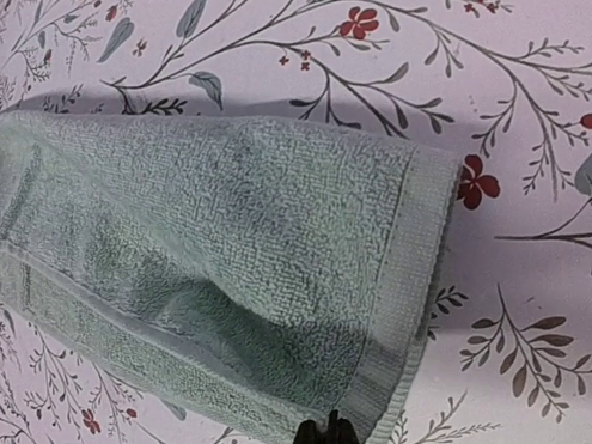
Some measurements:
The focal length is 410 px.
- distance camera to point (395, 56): 14 cm
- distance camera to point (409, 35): 14 cm
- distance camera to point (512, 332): 12 cm
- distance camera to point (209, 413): 17 cm
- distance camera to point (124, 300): 18 cm
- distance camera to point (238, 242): 15 cm
